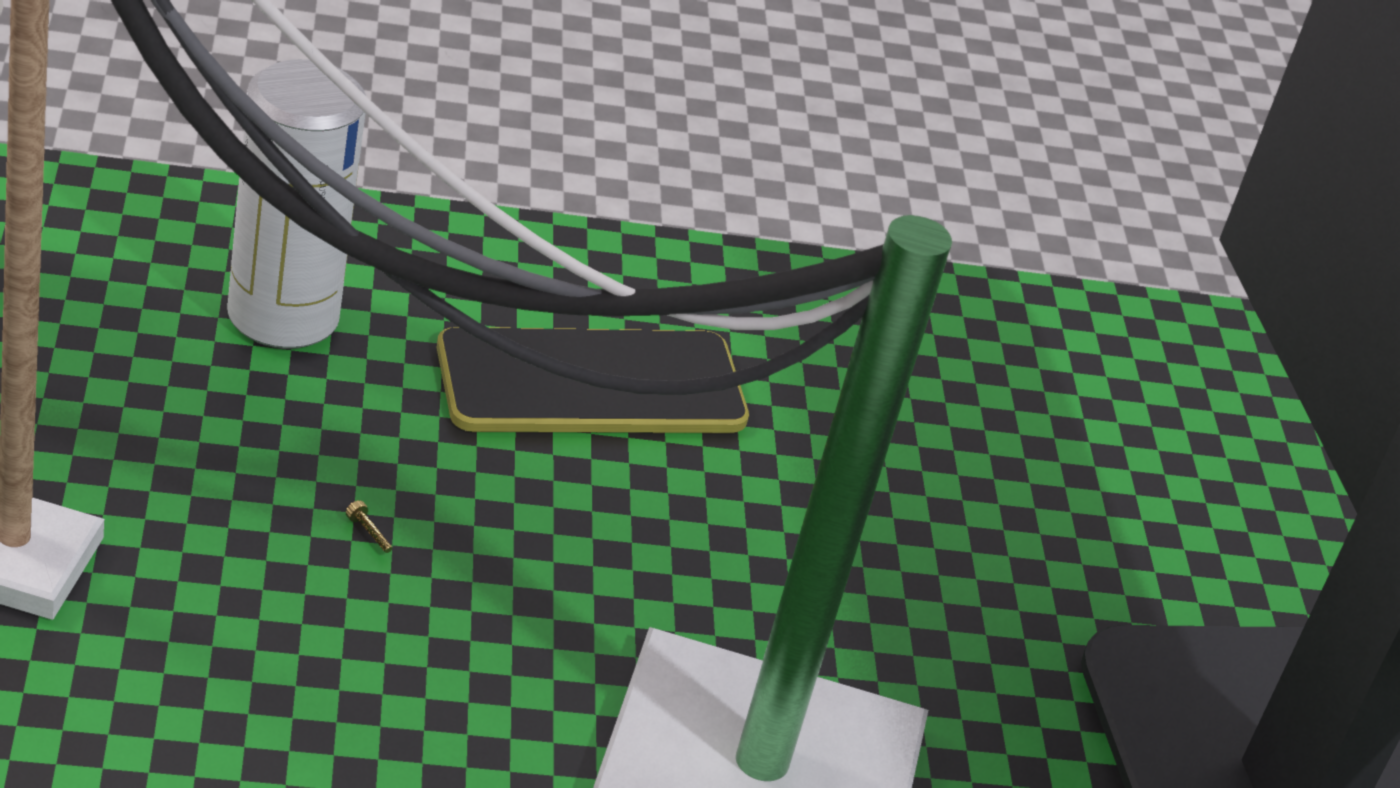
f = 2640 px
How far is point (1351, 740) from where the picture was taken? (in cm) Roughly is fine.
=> 106 centimetres.
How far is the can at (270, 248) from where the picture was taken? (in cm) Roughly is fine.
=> 121 centimetres.
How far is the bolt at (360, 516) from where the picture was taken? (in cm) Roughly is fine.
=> 116 centimetres.
